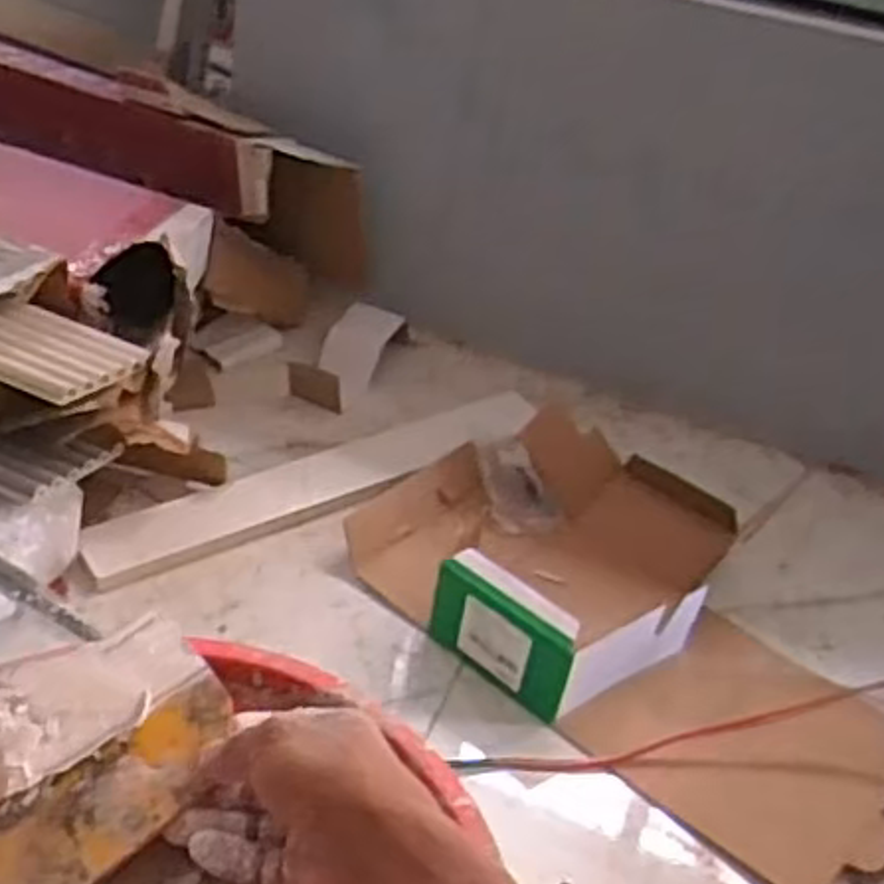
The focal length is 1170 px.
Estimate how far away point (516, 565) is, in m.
1.087
